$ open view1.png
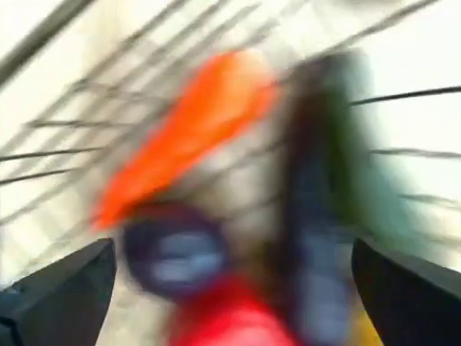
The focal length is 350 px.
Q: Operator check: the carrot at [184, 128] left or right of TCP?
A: left
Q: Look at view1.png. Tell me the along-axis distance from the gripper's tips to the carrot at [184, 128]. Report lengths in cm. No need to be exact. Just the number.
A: 9
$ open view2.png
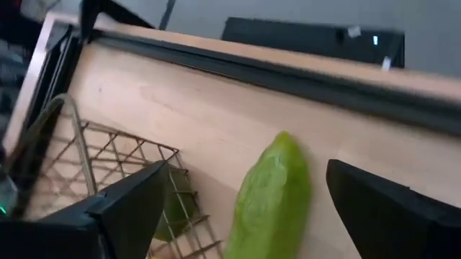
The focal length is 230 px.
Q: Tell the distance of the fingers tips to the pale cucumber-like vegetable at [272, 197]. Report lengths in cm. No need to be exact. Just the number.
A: 6
